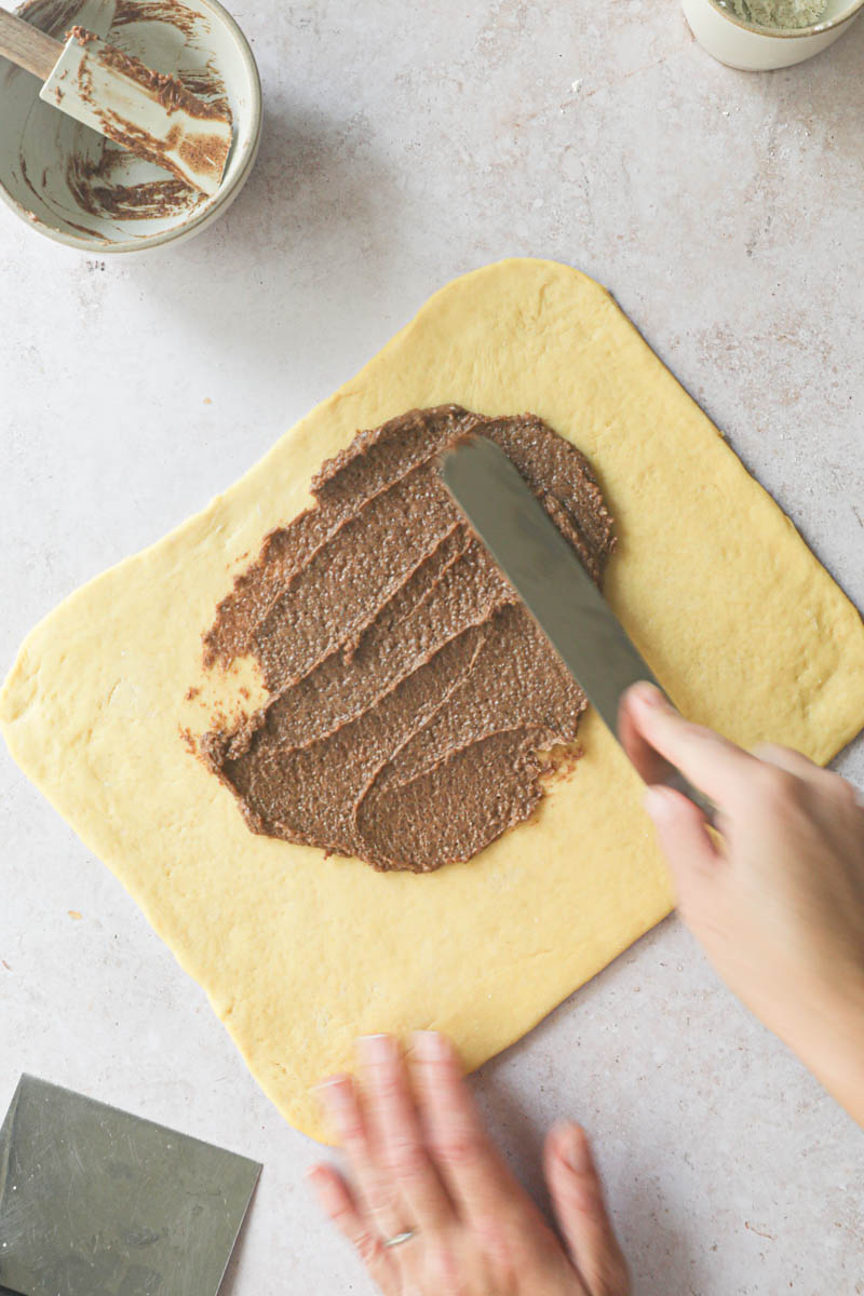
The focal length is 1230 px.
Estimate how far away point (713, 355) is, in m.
0.587
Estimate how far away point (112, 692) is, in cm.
59.1
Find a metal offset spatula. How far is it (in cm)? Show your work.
Position in the image: (550, 582)
Opposite edges: (459, 442), (710, 818)
Size in the image = √((710 - 459)² + (818 - 442)²) = 452 px
Actual size ≈ 20.0 cm
Distance = focal length · actual size / size in the image = 1230 · 20.0 / 452 = 54.4 cm
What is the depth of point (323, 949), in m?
0.584
